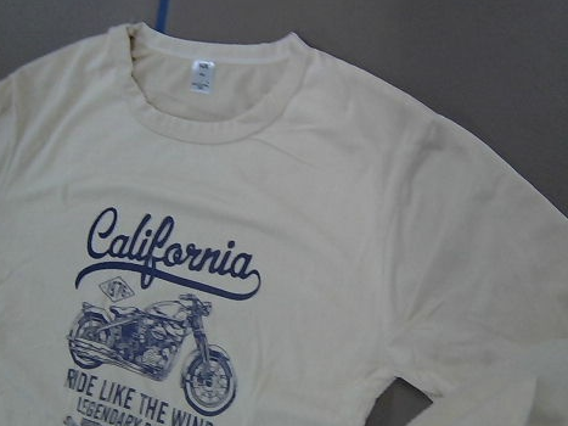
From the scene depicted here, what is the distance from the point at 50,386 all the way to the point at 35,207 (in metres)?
0.164

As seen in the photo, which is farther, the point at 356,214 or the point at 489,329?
the point at 356,214

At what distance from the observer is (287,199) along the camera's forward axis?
428 millimetres

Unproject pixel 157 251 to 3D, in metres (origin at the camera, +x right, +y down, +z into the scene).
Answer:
(-0.105, 0.032, 0.475)

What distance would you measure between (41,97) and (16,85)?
1.50 inches

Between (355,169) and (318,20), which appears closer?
(355,169)

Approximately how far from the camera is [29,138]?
0.557 m

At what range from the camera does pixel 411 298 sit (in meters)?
0.373

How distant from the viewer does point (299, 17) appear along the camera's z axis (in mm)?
446

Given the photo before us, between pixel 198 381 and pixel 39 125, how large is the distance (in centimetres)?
29.1

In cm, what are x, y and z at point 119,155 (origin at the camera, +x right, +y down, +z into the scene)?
(-14.3, -5.0, 50.5)

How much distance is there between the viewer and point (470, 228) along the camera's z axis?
14.28 inches

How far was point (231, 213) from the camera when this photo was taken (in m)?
0.449

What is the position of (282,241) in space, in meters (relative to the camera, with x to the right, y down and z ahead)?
(-0.001, 0.022, 0.426)

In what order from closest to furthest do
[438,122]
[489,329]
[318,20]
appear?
1. [489,329]
2. [438,122]
3. [318,20]

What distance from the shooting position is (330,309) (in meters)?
0.402

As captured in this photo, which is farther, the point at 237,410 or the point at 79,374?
the point at 79,374

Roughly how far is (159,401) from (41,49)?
1.154 feet

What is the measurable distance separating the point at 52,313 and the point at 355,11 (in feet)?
1.203

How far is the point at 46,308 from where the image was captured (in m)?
0.519

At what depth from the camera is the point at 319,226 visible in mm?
414

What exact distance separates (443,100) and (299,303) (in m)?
0.178

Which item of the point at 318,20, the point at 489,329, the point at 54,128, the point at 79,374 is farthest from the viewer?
the point at 54,128
